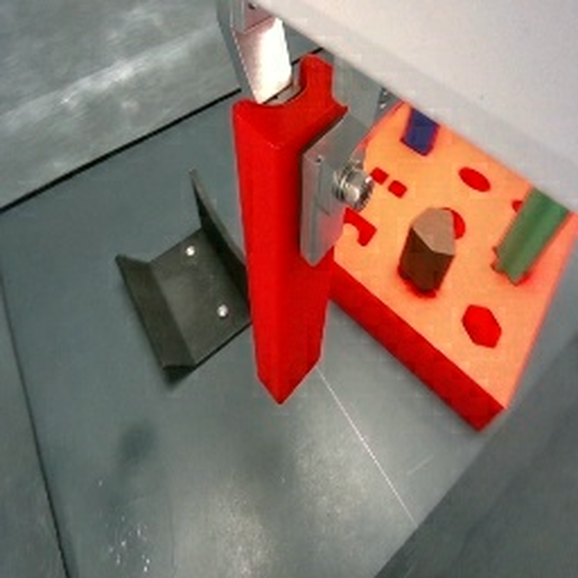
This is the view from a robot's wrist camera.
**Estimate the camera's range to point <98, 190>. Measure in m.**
0.471 m.

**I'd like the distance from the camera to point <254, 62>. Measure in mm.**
127 mm.

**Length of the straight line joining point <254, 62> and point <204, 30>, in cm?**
47.9 cm.

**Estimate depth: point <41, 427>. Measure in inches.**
13.1 in.

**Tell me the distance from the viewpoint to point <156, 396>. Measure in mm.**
346 mm.

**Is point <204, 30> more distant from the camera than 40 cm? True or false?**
True.

